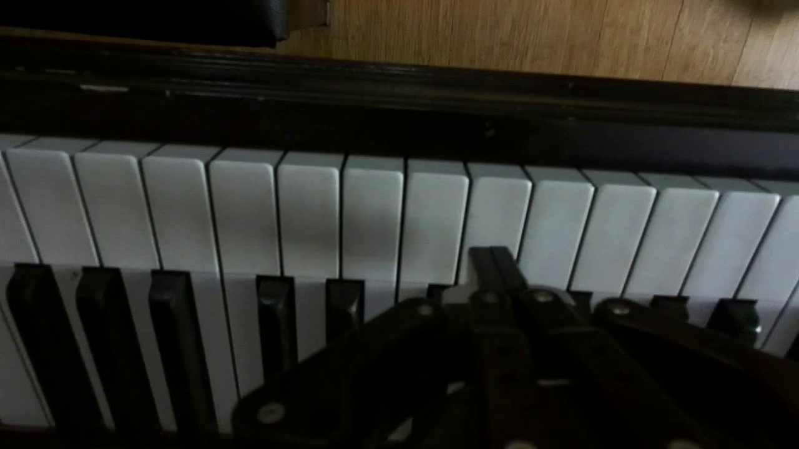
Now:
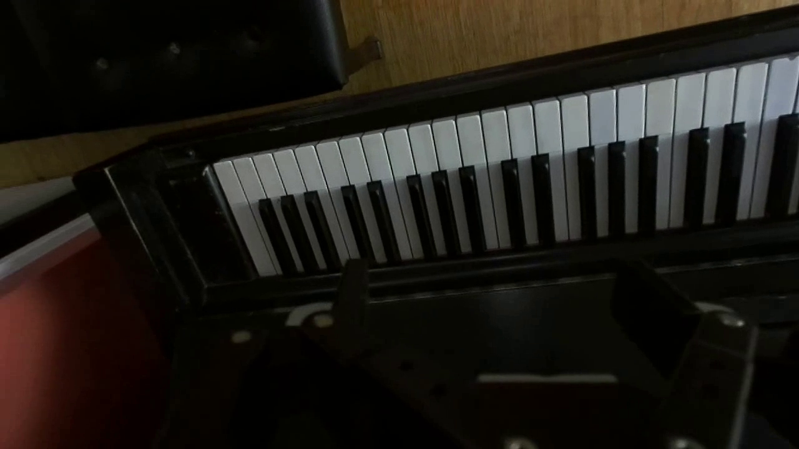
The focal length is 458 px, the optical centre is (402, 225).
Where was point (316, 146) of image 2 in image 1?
[209, 164]
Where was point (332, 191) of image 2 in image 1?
[230, 282]
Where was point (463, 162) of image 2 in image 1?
[572, 282]
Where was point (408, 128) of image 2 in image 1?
[471, 176]
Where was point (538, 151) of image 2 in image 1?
[737, 292]
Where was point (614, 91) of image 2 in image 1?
out of view
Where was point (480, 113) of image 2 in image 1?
[648, 182]
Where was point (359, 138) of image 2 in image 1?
[339, 173]
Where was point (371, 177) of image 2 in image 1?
[340, 269]
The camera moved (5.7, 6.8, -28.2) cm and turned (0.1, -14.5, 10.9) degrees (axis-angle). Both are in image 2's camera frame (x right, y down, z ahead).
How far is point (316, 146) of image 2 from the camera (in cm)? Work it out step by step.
Same point in image 1: (209, 164)
Lens distortion: small
Corrected for the turn = (209, 164) rotated by (-0.1, 14.5, -10.9) degrees = (327, 194)
Parallax in y = 194 − 146 = 48 px
Pixels from centre = 194 − 225 = -31 px
Depth = (focal length × move down − pixels from centre × move ahead) ÷ parallax = (458 × 6.8 − (-31) × (-28.2)) ÷ 48 = (3114.4 − 874.2) ÷ 48 = 2240.2 ÷ 48 = 46.7 cm
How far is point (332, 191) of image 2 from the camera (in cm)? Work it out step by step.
Same point in image 1: (230, 282)
Lens distortion: small
Corrected for the turn = (230, 282) rotated by (-0.1, 14.5, -10.9) degrees = (365, 299)
Parallax in y = 299 − 191 = 108 px
Pixels from centre = 299 − 225 = 74 px
Depth = (focal length × move down − pixels from centre × move ahead) ÷ parallax = (458 × 6.8 − 74 × (-28.2)) ÷ 108 = (3114.4 − (-2086.8)) ÷ 108 = 5201.2 ÷ 108 = 48.2 cm
